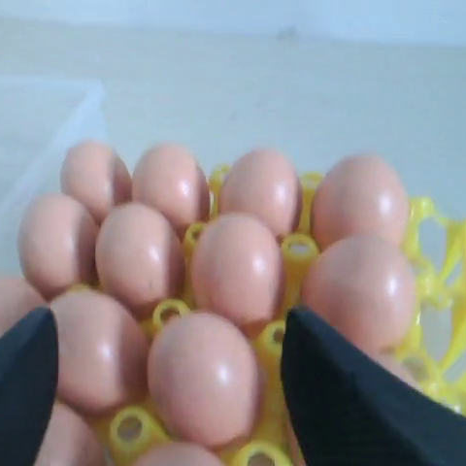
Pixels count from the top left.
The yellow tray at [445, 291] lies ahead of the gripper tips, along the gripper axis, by 9.3 centimeters.
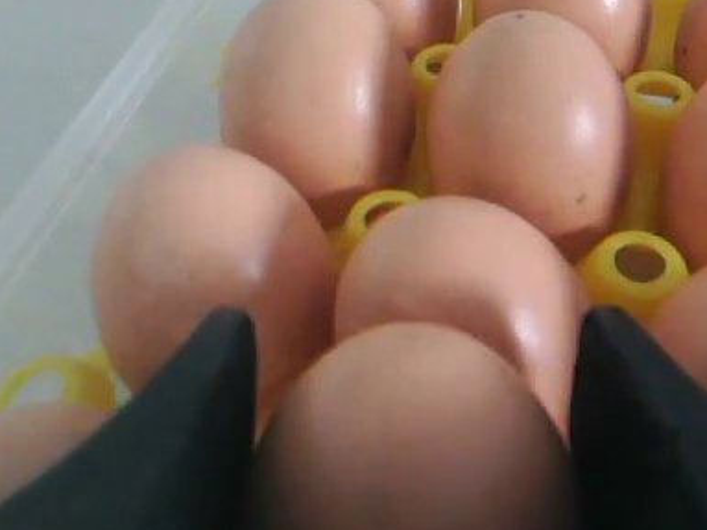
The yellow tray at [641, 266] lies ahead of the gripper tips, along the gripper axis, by 5.1 centimeters.
